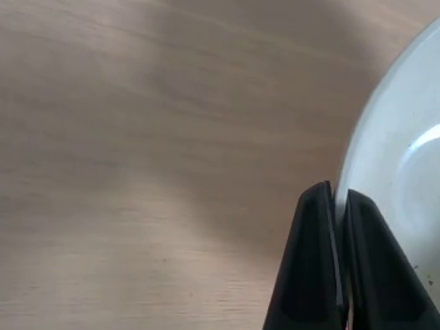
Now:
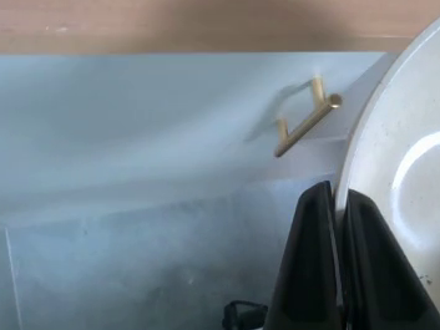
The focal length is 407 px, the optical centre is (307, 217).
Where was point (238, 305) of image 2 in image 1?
out of view
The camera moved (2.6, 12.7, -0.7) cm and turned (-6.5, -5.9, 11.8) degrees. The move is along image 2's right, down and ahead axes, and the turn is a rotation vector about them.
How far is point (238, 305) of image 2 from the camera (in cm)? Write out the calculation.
Same point in image 1: out of view, so can't triangulate
Depth ≈ 92.3 cm
